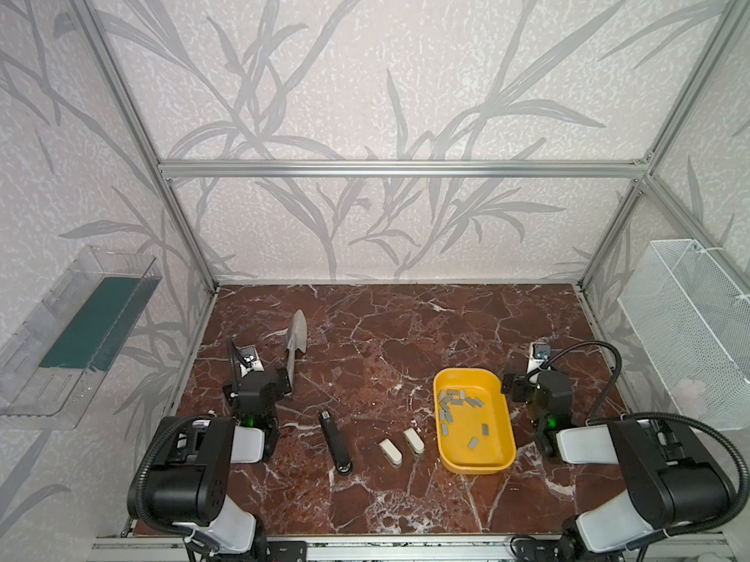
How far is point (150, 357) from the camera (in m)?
0.969
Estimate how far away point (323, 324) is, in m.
1.134
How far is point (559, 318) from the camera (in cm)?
115.8
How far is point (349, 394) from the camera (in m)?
0.998
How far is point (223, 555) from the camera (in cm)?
63.3
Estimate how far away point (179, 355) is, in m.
1.107
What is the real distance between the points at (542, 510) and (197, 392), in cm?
84.6
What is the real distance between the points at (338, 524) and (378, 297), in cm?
63.4
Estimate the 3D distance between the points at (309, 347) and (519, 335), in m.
0.593
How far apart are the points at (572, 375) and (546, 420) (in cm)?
35.2
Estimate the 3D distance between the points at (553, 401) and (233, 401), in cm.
66.3
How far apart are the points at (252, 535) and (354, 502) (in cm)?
24.3
